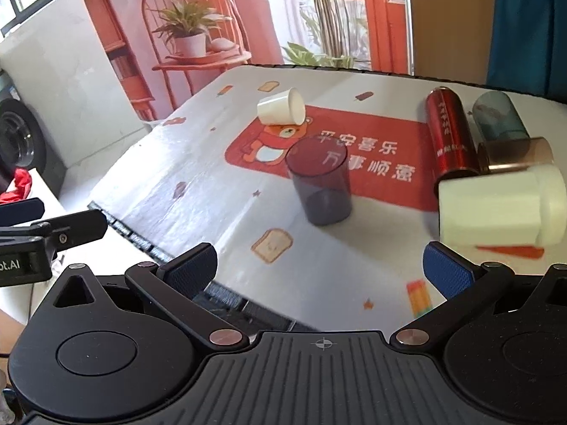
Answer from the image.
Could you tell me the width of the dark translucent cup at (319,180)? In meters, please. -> Something like 0.061 m.
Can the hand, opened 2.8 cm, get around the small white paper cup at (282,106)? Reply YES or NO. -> NO.
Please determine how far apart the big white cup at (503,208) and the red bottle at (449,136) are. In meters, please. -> 0.133 m or so.
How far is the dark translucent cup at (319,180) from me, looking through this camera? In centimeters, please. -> The depth is 33.6 cm.
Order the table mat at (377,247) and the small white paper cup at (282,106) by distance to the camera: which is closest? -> The table mat, it seems.
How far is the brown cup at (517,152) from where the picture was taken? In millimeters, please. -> Close to 336 mm.
